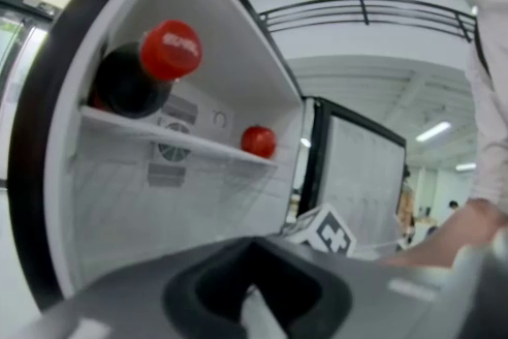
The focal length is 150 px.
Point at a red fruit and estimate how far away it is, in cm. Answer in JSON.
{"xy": [259, 141], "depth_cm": 31.2}
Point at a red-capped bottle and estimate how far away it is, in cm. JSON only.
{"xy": [135, 78], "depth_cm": 8.0}
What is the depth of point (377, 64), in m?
1.269
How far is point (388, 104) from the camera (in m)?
2.204
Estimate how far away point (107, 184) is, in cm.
21.2
